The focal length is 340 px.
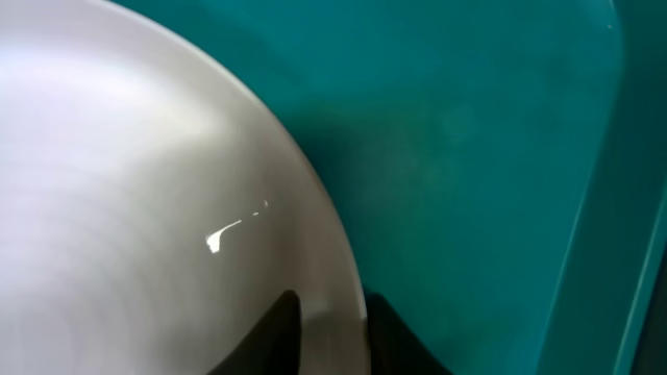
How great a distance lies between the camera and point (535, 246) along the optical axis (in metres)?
0.110

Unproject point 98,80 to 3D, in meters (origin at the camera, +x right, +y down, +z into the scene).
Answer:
(-0.066, -0.030, 0.095)

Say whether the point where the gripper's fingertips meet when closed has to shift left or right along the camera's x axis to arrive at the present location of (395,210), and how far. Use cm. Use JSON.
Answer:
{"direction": "right", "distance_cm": 2.1}

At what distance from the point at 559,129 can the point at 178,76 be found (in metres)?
0.121

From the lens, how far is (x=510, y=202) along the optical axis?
11.0cm

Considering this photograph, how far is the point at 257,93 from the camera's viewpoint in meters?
0.105

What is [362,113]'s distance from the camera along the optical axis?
107mm

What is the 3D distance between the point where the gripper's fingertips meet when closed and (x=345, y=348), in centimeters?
1.2

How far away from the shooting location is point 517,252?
0.109 meters

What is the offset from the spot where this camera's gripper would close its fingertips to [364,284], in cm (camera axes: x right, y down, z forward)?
(1.1, -0.4, 1.1)

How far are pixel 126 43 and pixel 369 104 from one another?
72 millimetres

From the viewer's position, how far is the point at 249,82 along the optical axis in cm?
10.5

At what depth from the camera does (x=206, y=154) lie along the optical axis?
0.323 ft

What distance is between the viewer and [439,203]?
10.8 centimetres

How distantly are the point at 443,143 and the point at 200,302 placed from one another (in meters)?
0.089

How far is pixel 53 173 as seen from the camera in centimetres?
9.6

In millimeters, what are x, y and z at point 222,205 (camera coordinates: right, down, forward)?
(-32, 6, 99)

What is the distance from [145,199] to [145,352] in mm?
45

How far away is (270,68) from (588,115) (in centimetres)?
10.6

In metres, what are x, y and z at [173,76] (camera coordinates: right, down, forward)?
(-0.045, -0.031, 0.096)

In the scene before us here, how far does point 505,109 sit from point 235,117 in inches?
3.40
